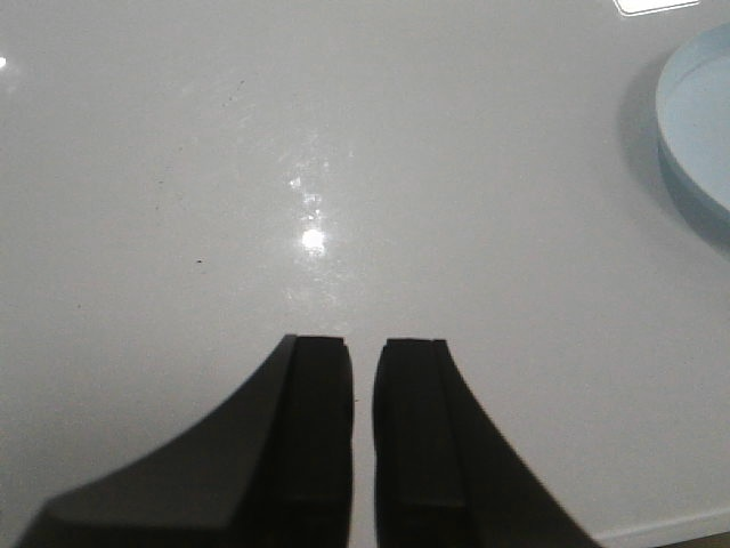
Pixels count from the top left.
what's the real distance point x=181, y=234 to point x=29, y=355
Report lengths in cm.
10.9 cm

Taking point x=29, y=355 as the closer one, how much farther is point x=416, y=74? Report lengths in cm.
8.1 cm

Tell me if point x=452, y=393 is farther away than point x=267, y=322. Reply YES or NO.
NO

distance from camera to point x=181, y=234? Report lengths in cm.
35.5 cm

